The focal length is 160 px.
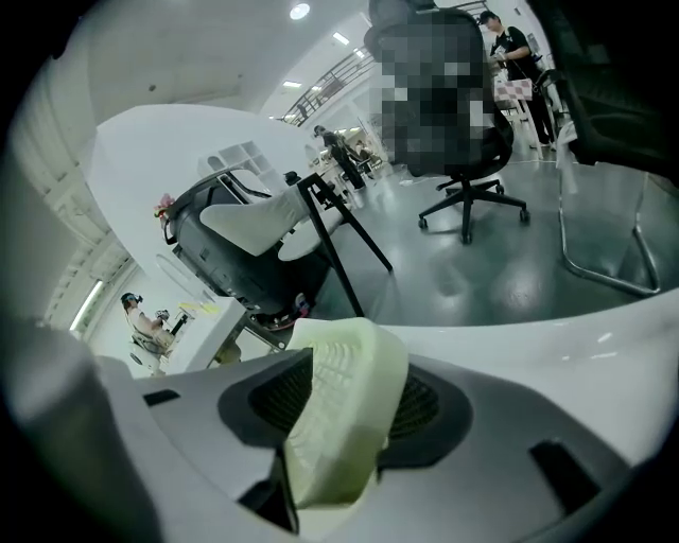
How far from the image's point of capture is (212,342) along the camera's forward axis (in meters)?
0.346

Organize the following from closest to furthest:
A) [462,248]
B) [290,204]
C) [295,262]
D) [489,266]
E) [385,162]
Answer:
[290,204]
[489,266]
[462,248]
[295,262]
[385,162]

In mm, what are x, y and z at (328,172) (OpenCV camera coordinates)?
(-345, -2108, 3087)

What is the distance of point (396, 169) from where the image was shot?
3052mm

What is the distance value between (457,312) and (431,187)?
1.467 meters

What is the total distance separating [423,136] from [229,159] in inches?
98.71

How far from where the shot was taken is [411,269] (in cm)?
82.8

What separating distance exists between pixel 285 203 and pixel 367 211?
1596 mm

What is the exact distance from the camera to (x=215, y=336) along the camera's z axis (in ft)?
1.164

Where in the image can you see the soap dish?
(342, 398)

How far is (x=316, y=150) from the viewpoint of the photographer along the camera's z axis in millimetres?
3466

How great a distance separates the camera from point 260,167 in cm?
210.7

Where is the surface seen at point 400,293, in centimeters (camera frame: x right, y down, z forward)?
(27.3, 10.8, 75.7)

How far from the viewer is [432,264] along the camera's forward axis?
2.506 feet

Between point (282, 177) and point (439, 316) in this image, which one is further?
point (282, 177)

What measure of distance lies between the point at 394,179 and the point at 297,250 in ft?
8.326

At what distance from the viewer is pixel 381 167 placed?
4271mm

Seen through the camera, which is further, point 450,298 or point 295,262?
point 295,262
